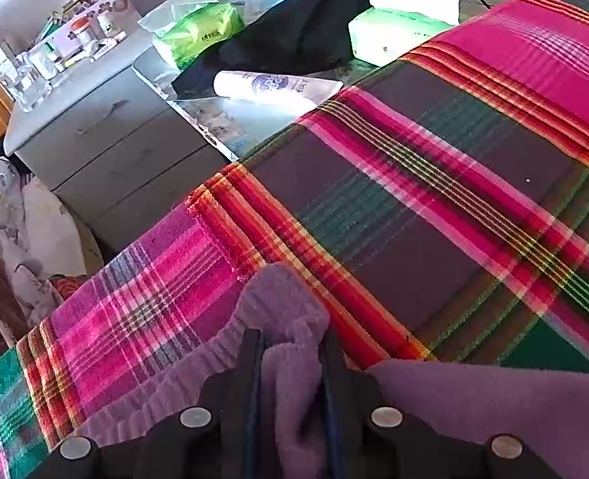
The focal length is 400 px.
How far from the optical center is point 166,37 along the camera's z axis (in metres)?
0.536

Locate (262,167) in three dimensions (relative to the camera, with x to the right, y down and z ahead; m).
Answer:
(-0.015, -0.035, 0.189)

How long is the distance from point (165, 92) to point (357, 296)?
0.501 metres

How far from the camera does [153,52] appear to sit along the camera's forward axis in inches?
25.27

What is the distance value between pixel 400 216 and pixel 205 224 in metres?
0.088

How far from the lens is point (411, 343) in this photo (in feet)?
0.417

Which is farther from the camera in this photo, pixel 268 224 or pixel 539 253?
pixel 268 224

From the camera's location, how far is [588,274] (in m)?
0.118

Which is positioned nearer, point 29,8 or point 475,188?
point 475,188

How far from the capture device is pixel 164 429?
0.240 ft

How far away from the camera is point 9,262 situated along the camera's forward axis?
575 mm

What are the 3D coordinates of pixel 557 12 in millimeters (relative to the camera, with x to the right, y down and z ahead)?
(197, -169, 209)

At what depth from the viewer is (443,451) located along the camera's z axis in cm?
6.5

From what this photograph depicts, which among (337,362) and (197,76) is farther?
(197,76)

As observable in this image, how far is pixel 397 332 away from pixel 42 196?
91.0cm

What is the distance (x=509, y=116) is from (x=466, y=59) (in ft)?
0.175

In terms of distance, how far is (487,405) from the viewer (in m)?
0.097

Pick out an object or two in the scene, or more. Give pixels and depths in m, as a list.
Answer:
- purple garment (583, 456): 0.083 m
- white tube (275, 87): 0.418 m
- black cloth (301, 35): 0.471 m
- cluttered table (198, 115): 0.461 m
- plaid blanket (519, 186): 0.147 m
